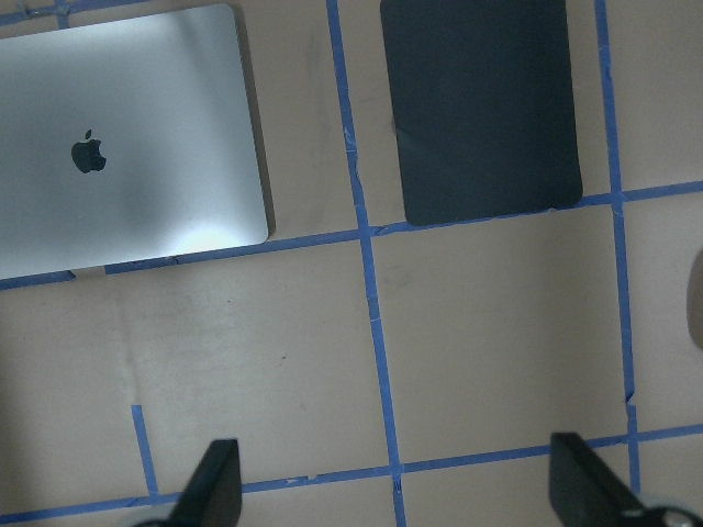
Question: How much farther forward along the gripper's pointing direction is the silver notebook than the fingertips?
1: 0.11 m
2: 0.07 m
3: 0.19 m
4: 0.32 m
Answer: 4

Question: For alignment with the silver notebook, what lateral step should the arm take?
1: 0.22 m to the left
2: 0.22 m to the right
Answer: 1

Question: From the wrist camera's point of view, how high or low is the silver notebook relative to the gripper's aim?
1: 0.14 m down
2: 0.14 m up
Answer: 2

